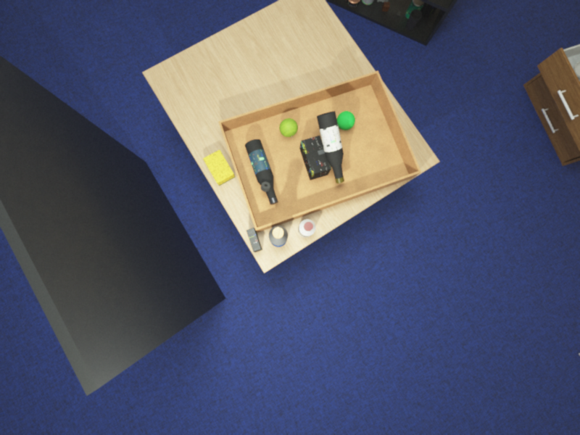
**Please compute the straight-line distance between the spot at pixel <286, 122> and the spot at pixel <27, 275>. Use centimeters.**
81.1 centimetres

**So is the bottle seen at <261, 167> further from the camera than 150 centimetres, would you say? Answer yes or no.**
no

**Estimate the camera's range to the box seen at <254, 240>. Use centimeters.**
96.1 centimetres

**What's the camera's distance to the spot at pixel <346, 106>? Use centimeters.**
112.3 centimetres

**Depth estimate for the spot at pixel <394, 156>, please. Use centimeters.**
110.1 centimetres

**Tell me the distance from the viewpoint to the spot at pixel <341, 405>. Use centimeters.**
155.4 centimetres

